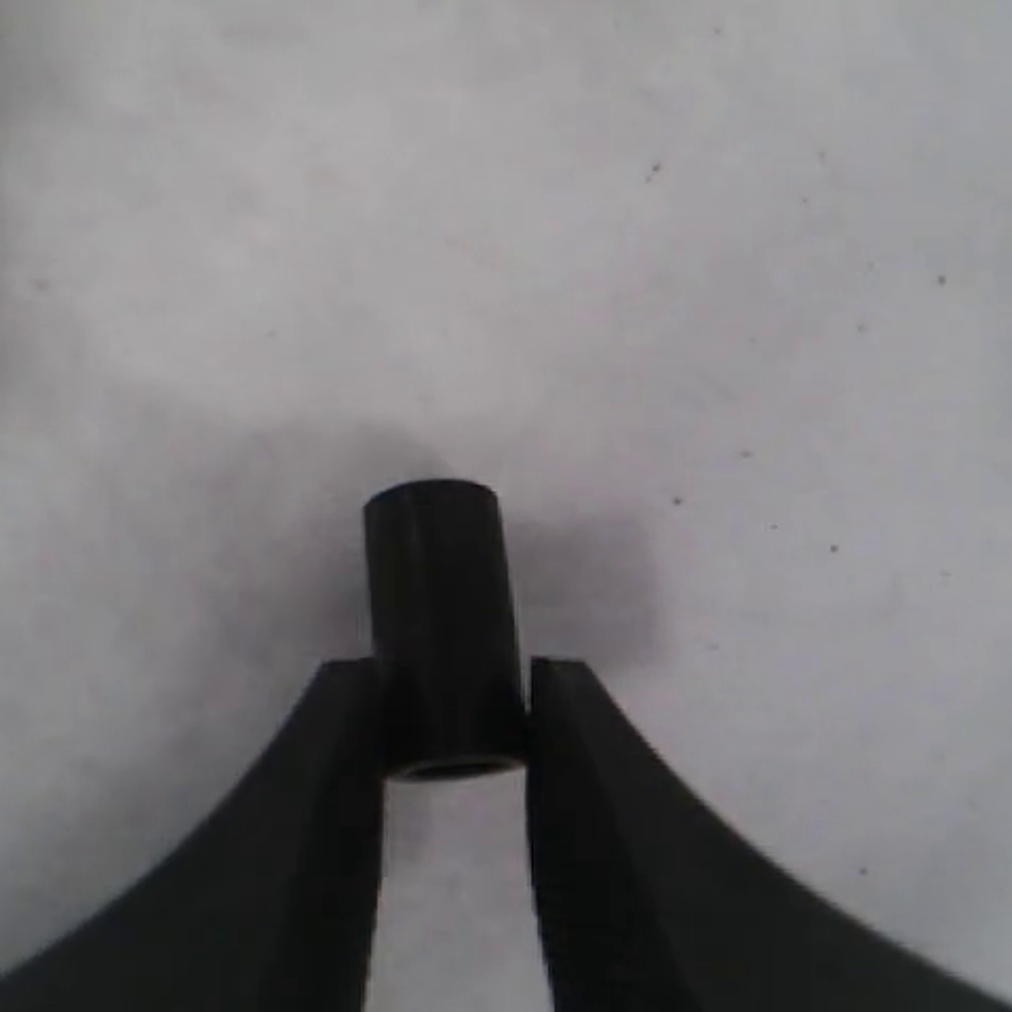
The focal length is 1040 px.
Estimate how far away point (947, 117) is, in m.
0.182
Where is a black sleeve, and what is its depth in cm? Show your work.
Pixel: (441, 612)
Opposite edges: (371, 636), (514, 623)
Apparent span = sqrt((514 - 371)**2 + (636 - 623)**2) = 144 px
Actual span ~ 1.6 cm
Depth = focal length * actual span / apparent span = 1040 * 1.6 / 144 = 11.6 cm
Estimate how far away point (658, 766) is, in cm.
9.1
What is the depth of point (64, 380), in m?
0.133
